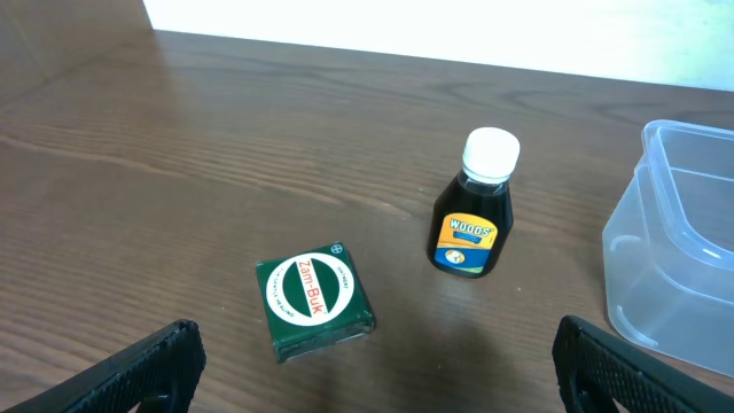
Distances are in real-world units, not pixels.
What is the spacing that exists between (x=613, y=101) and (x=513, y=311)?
381mm

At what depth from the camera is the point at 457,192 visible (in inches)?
9.41

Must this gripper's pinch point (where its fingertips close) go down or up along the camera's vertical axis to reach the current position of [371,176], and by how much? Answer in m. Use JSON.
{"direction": "up", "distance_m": 0.064}

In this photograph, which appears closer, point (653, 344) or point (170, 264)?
point (653, 344)

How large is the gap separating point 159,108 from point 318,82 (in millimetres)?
203

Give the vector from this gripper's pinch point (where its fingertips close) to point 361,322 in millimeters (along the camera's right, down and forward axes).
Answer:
(-4, 38, 137)

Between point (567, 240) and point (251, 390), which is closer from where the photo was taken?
point (251, 390)

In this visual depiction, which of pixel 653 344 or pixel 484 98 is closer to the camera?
pixel 653 344

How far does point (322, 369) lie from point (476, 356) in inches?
3.85

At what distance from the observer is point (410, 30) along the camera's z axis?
22.08 inches

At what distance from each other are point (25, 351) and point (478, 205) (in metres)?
0.301

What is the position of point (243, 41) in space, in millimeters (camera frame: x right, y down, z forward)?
(-210, -276, 617)

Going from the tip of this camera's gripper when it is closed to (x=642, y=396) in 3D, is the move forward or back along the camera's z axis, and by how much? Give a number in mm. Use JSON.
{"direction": "back", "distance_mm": 27}

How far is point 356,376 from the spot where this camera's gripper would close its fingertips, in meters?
0.149

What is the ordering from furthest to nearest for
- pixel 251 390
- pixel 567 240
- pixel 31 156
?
pixel 31 156
pixel 567 240
pixel 251 390

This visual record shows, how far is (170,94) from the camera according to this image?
1.579 ft

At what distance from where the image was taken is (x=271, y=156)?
0.388 meters

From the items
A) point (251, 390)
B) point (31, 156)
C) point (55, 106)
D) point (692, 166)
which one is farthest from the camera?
point (55, 106)

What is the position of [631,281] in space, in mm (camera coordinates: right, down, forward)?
(156, 44, 220)

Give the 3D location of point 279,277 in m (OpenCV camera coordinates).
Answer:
(-0.060, 0.046, 0.248)

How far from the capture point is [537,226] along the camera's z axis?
0.321 metres

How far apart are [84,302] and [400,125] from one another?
1.104 ft

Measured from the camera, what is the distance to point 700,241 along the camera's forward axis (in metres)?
0.172

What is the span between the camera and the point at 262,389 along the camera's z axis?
220 millimetres

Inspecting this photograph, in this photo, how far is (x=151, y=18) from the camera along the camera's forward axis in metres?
0.647

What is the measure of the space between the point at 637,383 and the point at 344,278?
191 millimetres

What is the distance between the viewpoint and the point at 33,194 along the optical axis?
338 mm
